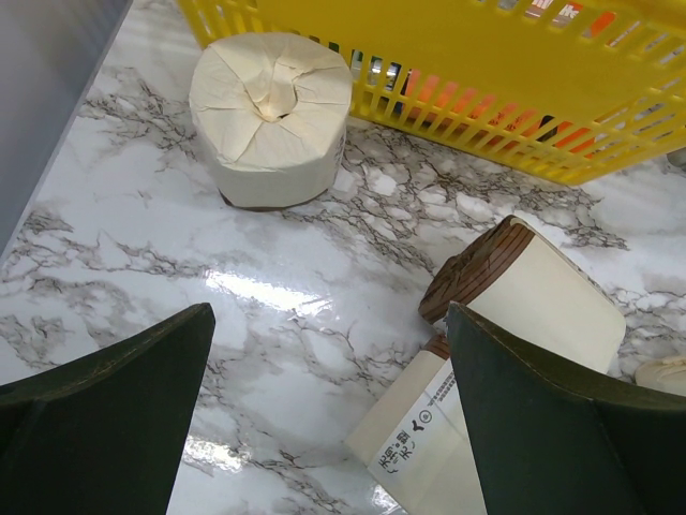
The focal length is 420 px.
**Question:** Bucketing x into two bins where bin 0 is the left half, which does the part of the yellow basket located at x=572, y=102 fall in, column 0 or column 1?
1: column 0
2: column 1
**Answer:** 2

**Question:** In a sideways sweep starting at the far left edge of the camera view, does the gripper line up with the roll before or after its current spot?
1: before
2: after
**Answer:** 1

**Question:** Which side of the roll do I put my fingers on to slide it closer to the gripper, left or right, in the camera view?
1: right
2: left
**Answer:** 2

